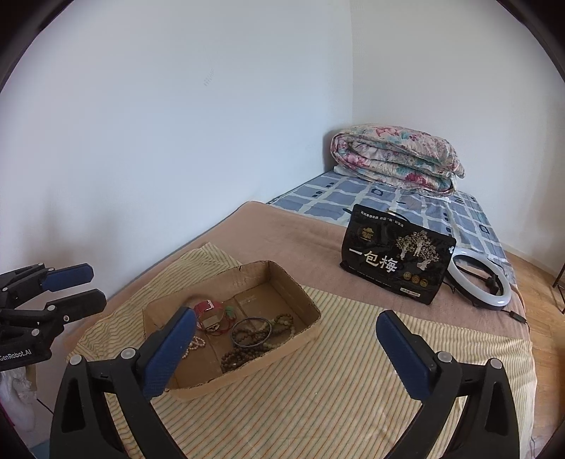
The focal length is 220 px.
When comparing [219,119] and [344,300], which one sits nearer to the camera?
[344,300]

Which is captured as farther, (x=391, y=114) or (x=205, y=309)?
(x=391, y=114)

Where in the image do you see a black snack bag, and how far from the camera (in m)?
(396,261), 0.407 m

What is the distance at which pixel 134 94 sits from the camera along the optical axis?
0.975 feet

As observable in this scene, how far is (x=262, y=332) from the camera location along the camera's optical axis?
13.17 inches

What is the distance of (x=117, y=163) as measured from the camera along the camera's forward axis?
1.119ft

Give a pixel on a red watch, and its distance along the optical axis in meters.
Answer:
(206, 305), 0.324 meters

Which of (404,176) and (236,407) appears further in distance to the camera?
(404,176)

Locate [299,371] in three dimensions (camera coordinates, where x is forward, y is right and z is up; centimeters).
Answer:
(28.8, 2.3, -19.0)

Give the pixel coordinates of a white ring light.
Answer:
(482, 279)

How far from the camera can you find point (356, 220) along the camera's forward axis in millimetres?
445

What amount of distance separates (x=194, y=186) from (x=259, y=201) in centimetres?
30.4

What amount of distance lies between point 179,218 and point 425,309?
25.19 inches

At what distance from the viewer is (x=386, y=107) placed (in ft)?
3.865

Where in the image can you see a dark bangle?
(251, 331)

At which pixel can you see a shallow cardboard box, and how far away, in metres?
(300, 313), 0.366 metres

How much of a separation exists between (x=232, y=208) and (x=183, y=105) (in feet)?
1.232

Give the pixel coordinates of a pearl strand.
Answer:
[198,343]

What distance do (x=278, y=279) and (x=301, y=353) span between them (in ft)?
0.488

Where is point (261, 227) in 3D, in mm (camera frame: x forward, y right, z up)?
(638, -68, 53)

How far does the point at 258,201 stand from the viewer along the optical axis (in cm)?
80.9

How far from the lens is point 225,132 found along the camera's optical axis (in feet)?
1.849

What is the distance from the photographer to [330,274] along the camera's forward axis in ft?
1.561
